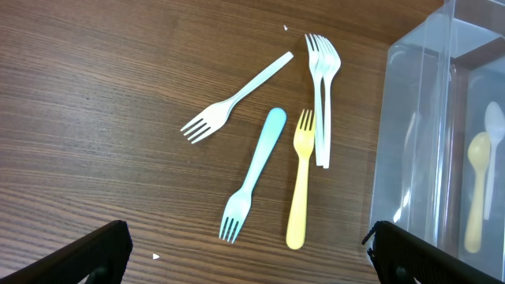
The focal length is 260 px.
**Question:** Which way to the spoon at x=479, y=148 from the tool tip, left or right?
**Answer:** right

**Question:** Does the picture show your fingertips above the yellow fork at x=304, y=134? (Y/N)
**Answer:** N

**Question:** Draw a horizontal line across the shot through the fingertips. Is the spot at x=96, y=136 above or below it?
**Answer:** above

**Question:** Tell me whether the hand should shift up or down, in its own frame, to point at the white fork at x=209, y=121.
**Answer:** down

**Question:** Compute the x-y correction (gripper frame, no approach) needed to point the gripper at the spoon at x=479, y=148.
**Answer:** right: 32 centimeters and down: 9 centimeters

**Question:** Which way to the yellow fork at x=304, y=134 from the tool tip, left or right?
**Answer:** right

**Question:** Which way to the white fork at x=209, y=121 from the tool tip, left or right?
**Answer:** left

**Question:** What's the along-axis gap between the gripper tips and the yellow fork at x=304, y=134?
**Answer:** about 21 centimeters

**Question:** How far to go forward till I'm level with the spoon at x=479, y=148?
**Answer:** about 25 centimeters

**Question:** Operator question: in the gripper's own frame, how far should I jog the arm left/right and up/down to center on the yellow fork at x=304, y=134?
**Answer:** right: 6 centimeters and down: 5 centimeters

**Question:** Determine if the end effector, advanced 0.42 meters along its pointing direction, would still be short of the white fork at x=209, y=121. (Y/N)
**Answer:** N

